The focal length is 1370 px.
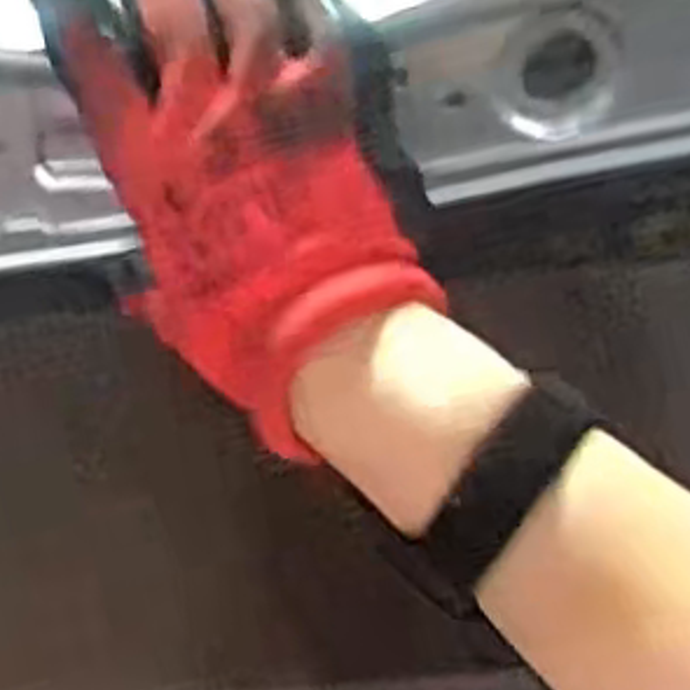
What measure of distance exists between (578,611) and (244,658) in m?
0.18

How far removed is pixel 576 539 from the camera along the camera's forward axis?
1.167ft

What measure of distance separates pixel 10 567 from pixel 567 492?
0.24 meters

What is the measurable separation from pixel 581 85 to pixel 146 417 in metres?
0.19

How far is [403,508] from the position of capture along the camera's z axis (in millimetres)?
376

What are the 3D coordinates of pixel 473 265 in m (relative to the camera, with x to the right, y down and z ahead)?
(0.048, -0.029, 0.537)

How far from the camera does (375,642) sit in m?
0.50

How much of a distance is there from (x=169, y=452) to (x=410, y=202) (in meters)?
0.16

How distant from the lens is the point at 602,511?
14.09 inches

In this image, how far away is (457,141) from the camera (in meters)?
0.47

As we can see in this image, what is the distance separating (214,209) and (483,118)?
117 mm

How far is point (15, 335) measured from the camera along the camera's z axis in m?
0.52

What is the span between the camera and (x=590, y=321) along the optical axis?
0.55m

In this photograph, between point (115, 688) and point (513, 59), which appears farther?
point (115, 688)

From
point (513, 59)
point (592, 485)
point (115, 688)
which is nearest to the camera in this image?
point (592, 485)

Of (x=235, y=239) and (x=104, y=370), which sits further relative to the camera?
(x=104, y=370)

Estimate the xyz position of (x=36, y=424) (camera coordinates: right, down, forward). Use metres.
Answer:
(-0.119, 0.030, 0.516)

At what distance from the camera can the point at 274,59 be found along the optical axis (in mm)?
401

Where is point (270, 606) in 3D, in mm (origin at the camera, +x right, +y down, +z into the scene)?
(-28, 98, 507)

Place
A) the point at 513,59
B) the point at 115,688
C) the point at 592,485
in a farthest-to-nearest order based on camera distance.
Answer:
the point at 115,688 > the point at 513,59 > the point at 592,485

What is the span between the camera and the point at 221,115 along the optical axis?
0.40 meters

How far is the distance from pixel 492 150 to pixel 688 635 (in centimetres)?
19.1

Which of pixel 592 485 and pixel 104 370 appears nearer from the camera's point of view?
pixel 592 485
